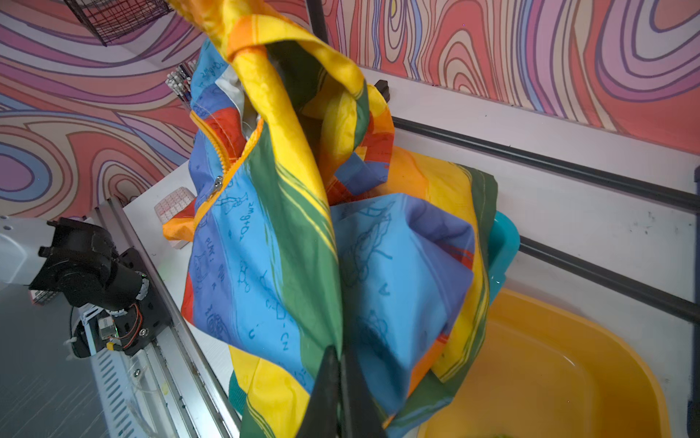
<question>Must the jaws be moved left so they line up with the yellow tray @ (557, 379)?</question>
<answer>no</answer>
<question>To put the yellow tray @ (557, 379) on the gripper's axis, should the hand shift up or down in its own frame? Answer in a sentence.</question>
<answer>For pointing at the yellow tray @ (557, 379), the required vertical shift in the gripper's own frame is down.</answer>
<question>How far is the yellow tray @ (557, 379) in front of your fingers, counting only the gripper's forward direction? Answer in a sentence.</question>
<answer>Along the tool axis, the yellow tray @ (557, 379) sits beyond the tool tip by 0.105 m.</answer>
